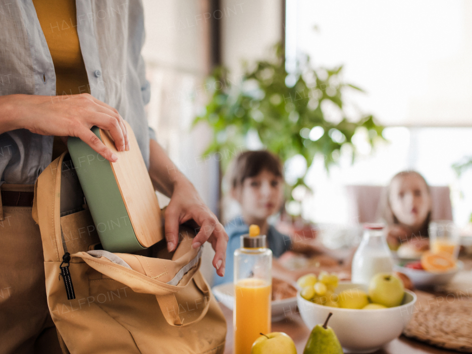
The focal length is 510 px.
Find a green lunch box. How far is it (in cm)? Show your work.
Position in the image: (118, 194)
Edge pixels: (92, 129), (143, 247)
Size in the image = sqrt((143 - 92)^2 + (247 - 129)^2) = 129 px
Physical size ≈ 18.9 cm
Depth = focal length * physical size / size in the image = 510 * 18.9 / 129 = 74.7 cm
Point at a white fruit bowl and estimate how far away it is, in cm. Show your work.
Position in the image: (360, 322)
Edge pixels: (302, 318), (407, 323)
Size in the image = sqrt((407 - 302)^2 + (323 - 318)^2) = 105 px
Physical size ≈ 18.7 cm
Depth = focal length * physical size / size in the image = 510 * 18.7 / 105 = 90.8 cm
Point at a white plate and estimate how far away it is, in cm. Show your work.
Position in the image: (275, 305)
Edge pixels: (212, 292), (295, 309)
Size in the image = sqrt((295 - 212)^2 + (309 - 292)^2) = 85 px
Physical size ≈ 18.2 cm
Depth = focal length * physical size / size in the image = 510 * 18.2 / 85 = 109.2 cm
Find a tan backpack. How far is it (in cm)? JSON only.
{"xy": [124, 308], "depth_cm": 75.7}
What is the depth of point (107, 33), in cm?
94.1
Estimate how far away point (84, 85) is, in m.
0.93
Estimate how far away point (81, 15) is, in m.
0.88
